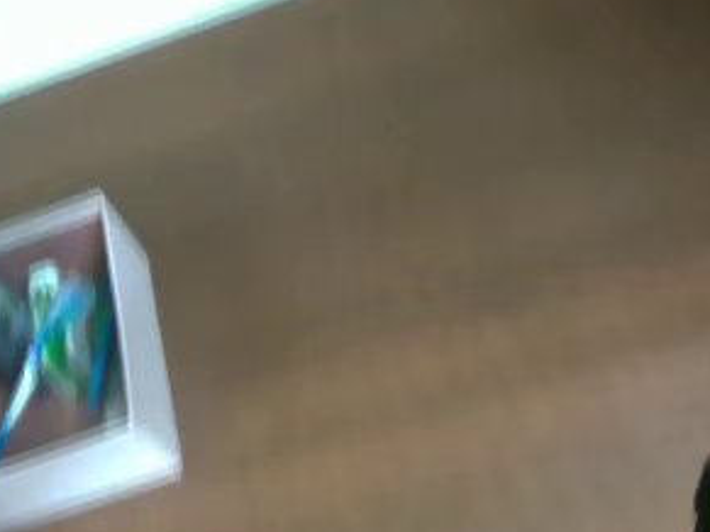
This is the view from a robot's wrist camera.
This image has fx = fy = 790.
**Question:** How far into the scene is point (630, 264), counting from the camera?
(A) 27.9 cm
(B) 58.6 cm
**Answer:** (B) 58.6 cm

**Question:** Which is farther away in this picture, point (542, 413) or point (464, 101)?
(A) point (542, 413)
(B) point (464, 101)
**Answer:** (B) point (464, 101)

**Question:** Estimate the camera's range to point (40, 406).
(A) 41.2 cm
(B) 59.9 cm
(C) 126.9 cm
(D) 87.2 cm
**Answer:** (B) 59.9 cm

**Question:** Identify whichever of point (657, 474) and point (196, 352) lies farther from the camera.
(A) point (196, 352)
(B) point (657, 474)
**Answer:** (A) point (196, 352)

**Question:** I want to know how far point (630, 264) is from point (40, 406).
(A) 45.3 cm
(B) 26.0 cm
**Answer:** (A) 45.3 cm

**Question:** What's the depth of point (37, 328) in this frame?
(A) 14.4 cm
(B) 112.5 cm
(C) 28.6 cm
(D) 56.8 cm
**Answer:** (D) 56.8 cm

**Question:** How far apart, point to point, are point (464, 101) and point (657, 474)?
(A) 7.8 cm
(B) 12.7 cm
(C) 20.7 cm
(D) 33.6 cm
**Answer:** (D) 33.6 cm

